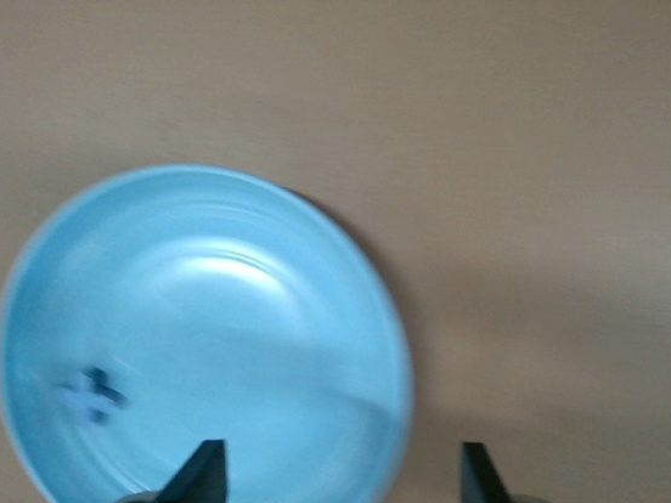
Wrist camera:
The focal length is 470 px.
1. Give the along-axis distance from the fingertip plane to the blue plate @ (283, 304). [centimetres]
roughly 6.6 cm
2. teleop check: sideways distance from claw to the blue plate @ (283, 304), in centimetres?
left by 3.2 cm
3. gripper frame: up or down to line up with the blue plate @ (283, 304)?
up
